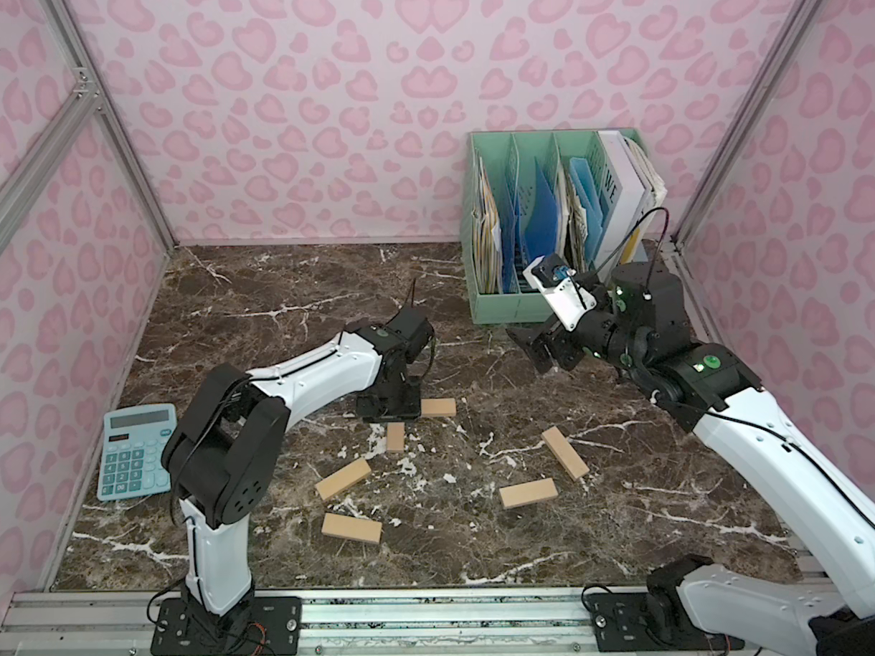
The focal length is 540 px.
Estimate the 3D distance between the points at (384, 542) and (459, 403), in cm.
26.9
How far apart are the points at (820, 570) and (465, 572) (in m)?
0.55
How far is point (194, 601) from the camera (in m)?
0.64
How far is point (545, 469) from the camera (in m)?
0.90
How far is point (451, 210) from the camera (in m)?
1.21
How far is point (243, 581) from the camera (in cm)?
64.3
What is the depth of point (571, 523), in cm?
84.0
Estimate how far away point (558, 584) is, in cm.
79.0
